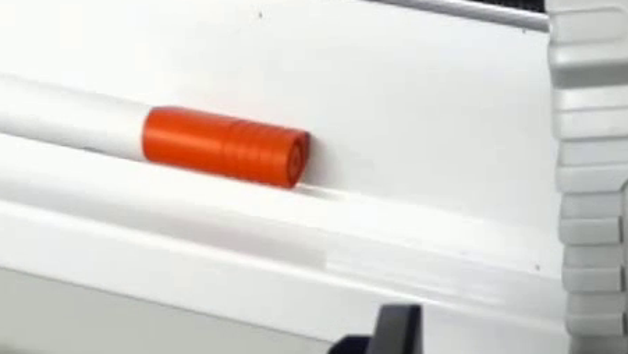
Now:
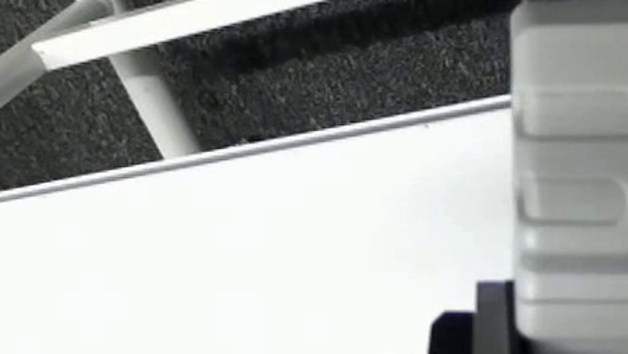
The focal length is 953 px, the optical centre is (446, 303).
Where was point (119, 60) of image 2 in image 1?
out of view
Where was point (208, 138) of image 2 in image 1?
out of view
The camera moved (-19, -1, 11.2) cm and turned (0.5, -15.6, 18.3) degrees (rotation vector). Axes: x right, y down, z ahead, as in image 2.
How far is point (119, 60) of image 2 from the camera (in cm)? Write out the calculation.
Same point in image 1: out of view, so can't triangulate
Depth ≈ 92.3 cm
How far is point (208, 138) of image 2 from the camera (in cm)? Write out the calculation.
Same point in image 1: out of view, so can't triangulate
Depth ≈ 108.4 cm
